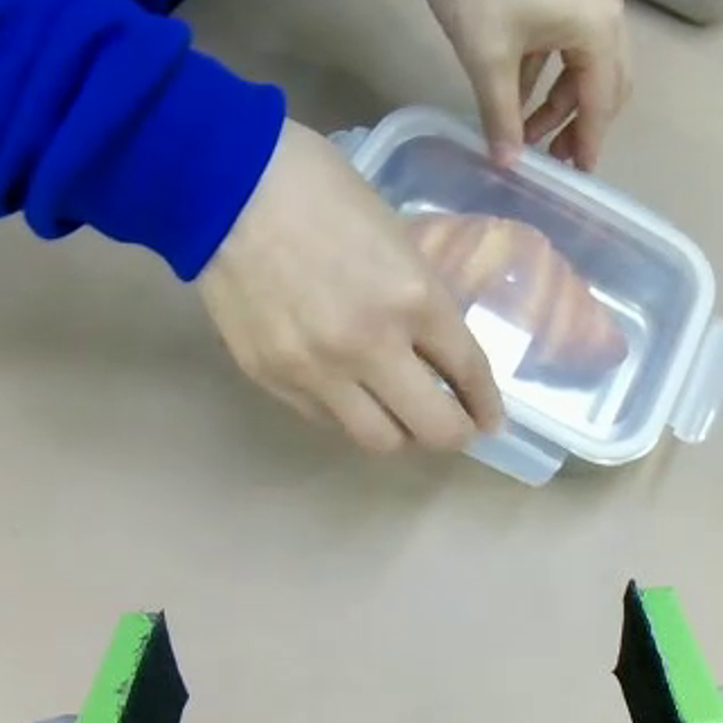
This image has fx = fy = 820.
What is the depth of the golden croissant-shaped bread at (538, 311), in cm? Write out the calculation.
Actual size ~ 10.9 cm
Opposite edges: (459, 215), (594, 379)
Size in the image = sqrt((594 - 459)**2 + (379 - 215)**2) = 212 px
Distance = focal length * actual size / size in the image = 820 * 10.9 / 212 = 42.2 cm
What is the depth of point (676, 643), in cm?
11.4
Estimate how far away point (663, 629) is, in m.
0.12
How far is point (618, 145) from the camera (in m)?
0.49
